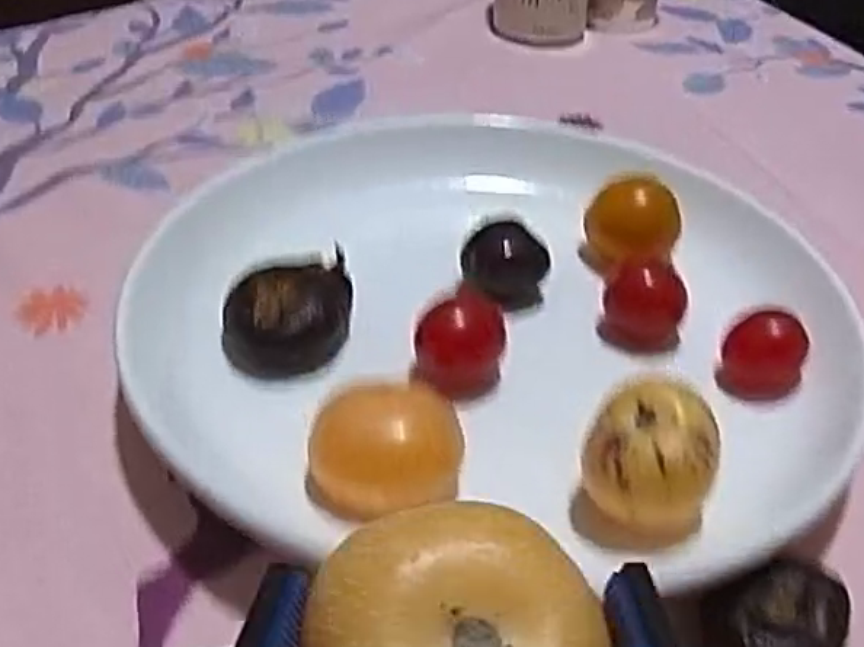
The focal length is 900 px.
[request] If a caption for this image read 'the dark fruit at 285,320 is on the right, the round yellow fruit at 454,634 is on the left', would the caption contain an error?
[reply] Yes
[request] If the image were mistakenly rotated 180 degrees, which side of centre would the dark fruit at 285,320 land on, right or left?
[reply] Right
